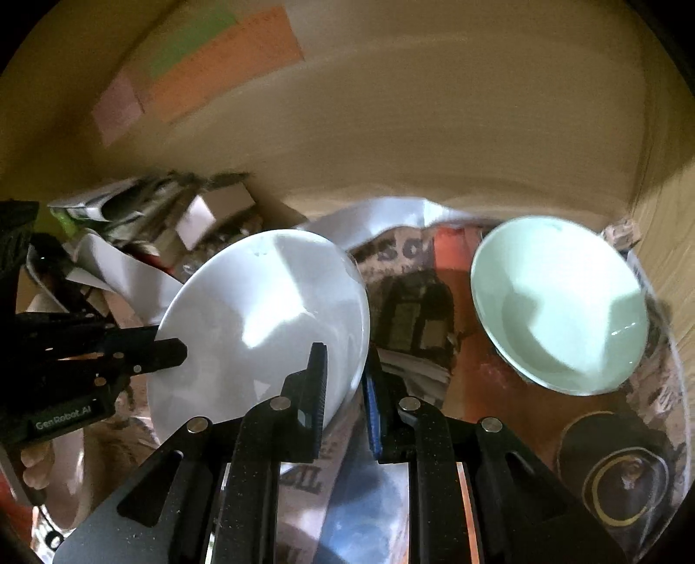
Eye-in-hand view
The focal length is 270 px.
camera depth of the desk at pixel <500, 382>	149 millimetres
the green bowl at pixel <560, 304>-the spot at <171, 246> closer to camera	The green bowl at pixel <560, 304>
the white bowl at pixel <269, 321> depth	179 millimetres
the desk at pixel <500, 382> distance from the green bowl at pixel <560, 304>	90 millimetres
farthest of the spot at <151, 158> and the spot at <321, 486>	The spot at <151, 158>
distance from camera to the spot at <258, 259>	173 millimetres
the spot at <269, 86> distance from viewpoint	192 millimetres
viewer distance to the spot at <440, 277>	225 millimetres
